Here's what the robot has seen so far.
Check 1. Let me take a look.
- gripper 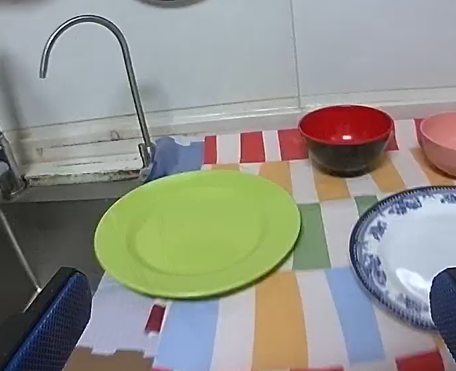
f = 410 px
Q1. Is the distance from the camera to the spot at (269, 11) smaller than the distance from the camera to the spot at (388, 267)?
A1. Nope.

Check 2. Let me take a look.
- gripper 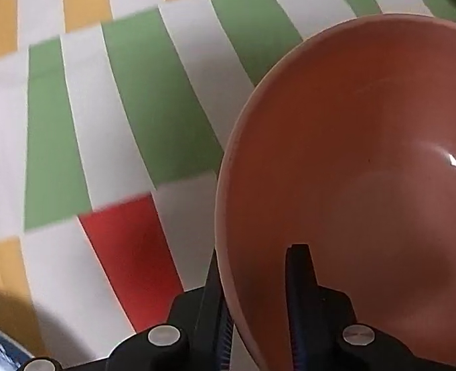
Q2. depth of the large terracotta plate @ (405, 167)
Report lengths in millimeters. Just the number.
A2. 134

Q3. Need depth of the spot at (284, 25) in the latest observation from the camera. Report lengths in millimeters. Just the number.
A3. 214

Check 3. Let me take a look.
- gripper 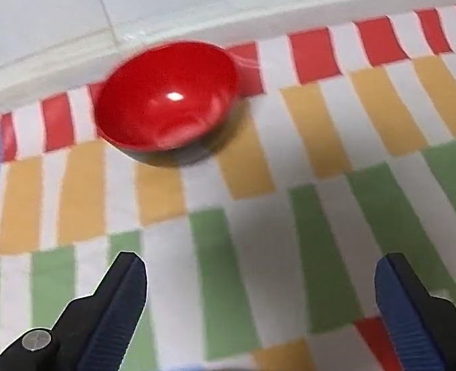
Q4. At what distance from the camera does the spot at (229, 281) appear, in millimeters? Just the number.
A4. 263

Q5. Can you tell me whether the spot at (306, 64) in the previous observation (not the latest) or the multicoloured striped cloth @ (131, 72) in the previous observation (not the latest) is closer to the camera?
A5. spot at (306, 64) in the previous observation (not the latest)

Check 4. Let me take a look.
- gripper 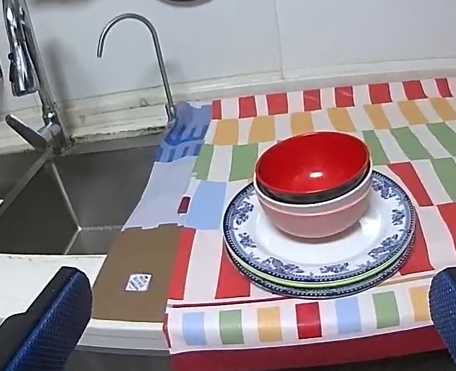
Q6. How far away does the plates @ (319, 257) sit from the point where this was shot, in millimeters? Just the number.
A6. 389

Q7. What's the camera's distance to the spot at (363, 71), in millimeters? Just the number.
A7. 744

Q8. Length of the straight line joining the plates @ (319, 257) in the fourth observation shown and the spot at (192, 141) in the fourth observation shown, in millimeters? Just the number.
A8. 373

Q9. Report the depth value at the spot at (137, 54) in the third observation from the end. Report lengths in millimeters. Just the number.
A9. 206

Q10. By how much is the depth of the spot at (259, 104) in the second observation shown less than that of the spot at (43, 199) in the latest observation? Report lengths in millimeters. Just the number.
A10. 649

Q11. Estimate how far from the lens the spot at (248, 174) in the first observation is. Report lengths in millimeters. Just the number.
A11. 478

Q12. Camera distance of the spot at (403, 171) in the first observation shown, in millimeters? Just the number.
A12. 463

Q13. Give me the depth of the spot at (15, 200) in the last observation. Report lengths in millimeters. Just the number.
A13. 671

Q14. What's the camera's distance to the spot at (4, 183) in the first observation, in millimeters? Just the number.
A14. 586

